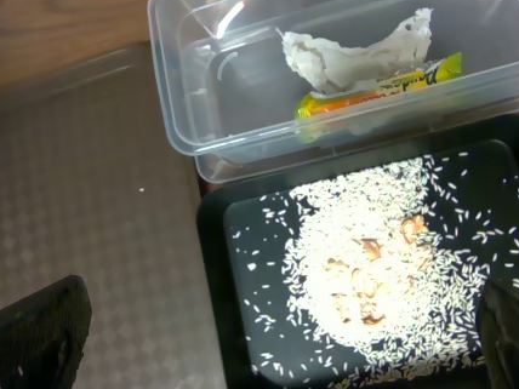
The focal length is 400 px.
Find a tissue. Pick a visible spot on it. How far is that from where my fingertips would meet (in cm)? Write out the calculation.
Where the fingertips would meet: pixel (276, 313), depth ≈ 9.5 cm
Tissue: pixel (354, 51), depth ≈ 33.3 cm
Forward = object depth - fingertip depth = 33.3 - 9.5 = 23.8 cm
Right of the fingertips ≈ 6.5 cm
Down from the fingertips ≈ -13.4 cm
Straight-line distance = √(forward² + right² + down²) = √(23.8² + 6.5² + (-13.4)²) = 28.1 cm
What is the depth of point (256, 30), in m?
0.366
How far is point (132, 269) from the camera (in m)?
0.354
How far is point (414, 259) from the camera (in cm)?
31.8
